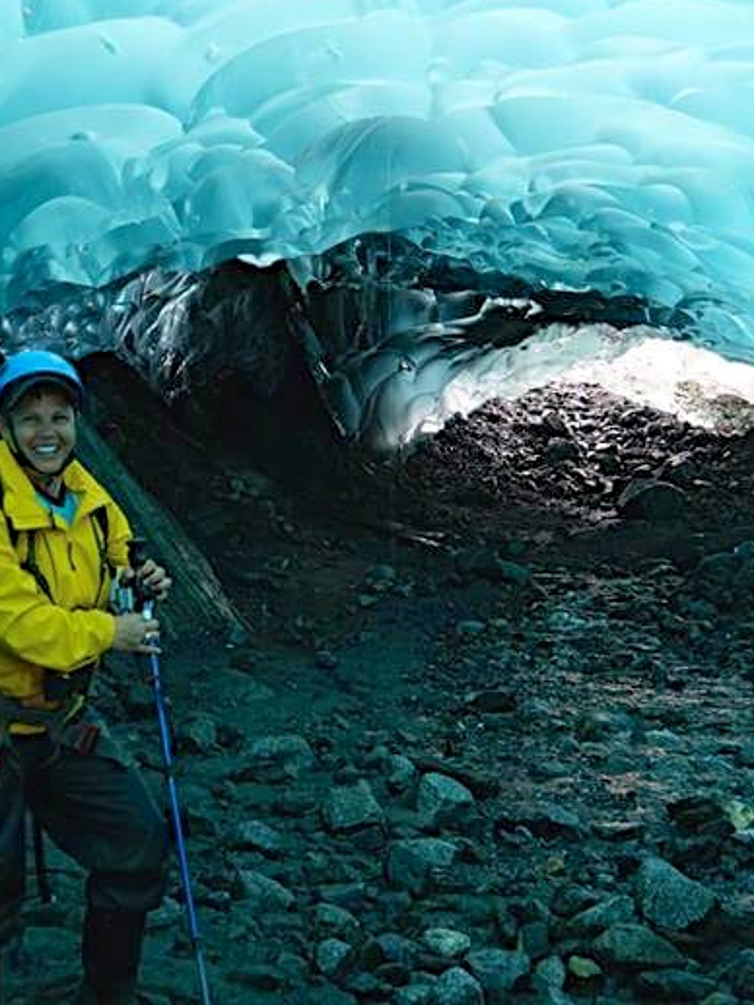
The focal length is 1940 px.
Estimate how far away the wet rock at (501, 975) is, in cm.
592.2
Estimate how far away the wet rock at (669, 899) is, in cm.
646.5
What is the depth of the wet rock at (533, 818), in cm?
752.3
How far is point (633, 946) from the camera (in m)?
6.043
